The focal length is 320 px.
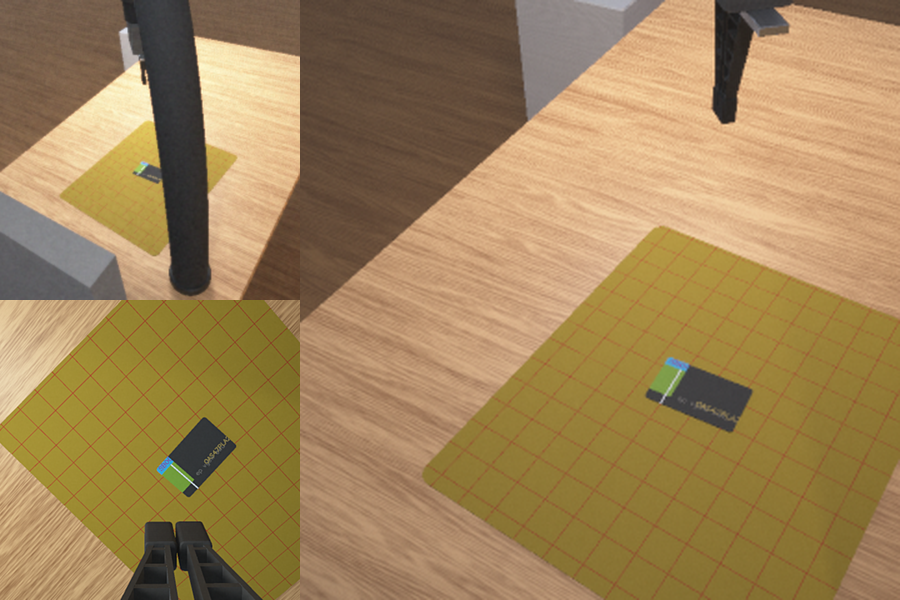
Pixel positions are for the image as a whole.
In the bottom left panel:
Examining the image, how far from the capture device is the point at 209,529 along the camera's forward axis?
1.325 feet

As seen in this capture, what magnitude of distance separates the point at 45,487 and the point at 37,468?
2.6 centimetres

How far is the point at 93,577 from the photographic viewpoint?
16.30 inches

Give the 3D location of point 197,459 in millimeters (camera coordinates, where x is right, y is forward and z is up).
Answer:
(57, 390, -12)

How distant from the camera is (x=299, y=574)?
41.3cm

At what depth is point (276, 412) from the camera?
15.06 inches

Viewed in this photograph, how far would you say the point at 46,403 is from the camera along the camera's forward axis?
380 millimetres

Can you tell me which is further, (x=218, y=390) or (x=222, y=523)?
(x=222, y=523)

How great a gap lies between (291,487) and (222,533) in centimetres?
10.2

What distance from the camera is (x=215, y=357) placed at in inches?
14.68

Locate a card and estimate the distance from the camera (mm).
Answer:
(196,456), 389 mm

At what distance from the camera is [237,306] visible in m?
0.365

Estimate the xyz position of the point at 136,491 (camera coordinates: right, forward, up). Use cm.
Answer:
(-1.6, 39.6, -5.1)

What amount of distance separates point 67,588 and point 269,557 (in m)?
0.261

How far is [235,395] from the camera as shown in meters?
0.379

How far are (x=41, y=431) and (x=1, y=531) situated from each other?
137 millimetres
